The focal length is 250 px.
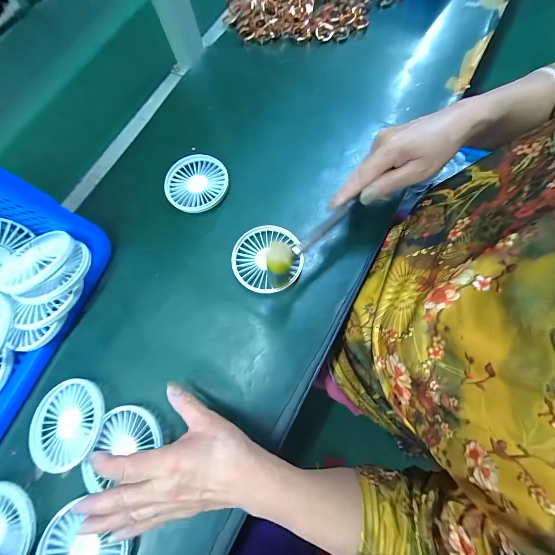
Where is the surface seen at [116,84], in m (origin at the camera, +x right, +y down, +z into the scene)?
(-0.322, -0.384, 0.506)

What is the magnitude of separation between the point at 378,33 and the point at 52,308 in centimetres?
65.0

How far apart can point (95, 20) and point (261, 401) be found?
818mm

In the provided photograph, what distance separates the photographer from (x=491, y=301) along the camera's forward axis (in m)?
0.174

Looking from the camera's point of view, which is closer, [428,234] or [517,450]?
[517,450]

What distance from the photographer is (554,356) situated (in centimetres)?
13.8

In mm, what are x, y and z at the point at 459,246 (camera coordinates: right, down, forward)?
(155, -27, 217)

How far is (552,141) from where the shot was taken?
0.624 feet

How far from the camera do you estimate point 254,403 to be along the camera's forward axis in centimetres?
28.7

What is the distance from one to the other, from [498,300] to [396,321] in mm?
83

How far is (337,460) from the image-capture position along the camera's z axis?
0.918m

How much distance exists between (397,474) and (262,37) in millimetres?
647

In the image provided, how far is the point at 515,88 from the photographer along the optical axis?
0.274 meters

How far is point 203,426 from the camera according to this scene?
0.241 metres

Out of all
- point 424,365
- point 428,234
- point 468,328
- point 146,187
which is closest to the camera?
point 468,328

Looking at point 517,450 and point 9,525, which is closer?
point 517,450

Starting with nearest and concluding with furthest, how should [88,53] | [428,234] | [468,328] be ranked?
[468,328]
[428,234]
[88,53]

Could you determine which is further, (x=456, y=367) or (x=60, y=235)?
(x=60, y=235)

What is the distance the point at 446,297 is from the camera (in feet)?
0.659

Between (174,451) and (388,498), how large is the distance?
20.7cm

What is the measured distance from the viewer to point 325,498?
0.757 feet

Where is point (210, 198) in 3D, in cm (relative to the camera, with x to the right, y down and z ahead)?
(-9.4, -11.1, 35.6)

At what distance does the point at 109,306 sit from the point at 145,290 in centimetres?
4.6
